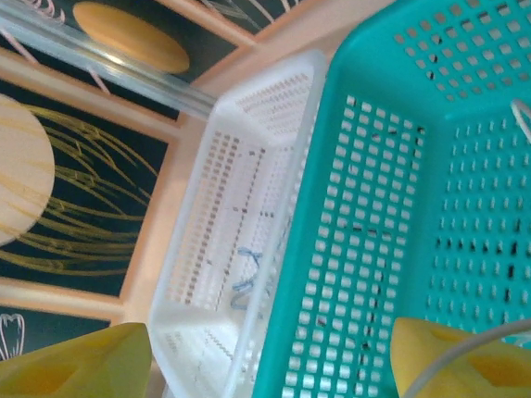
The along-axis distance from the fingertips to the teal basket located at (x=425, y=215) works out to 7.3 inches.
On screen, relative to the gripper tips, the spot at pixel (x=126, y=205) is higher.
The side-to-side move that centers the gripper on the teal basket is 5.0 inches right.
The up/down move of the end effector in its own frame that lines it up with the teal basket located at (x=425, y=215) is 2.5 inches down.
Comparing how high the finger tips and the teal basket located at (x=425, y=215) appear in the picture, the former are lower.
